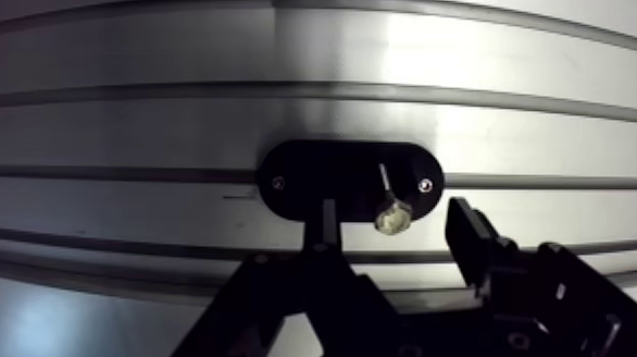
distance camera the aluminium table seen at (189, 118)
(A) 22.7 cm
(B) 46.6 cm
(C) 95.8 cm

A

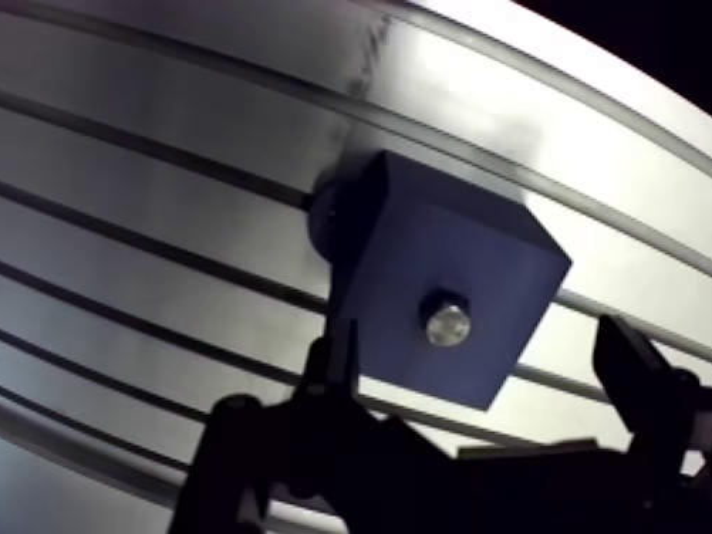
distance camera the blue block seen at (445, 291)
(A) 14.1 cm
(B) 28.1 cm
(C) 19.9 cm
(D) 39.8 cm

C

